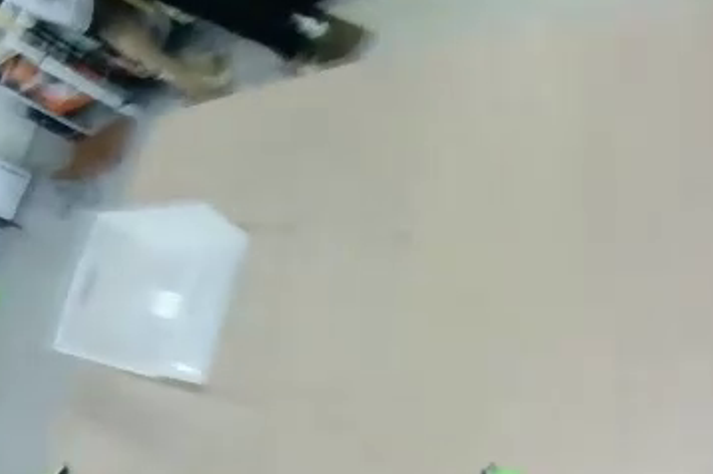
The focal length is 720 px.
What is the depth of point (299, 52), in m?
2.368
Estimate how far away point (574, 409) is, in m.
0.507
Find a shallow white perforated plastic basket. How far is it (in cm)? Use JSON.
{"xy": [152, 287], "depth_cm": 100.2}
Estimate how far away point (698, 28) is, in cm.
52.6
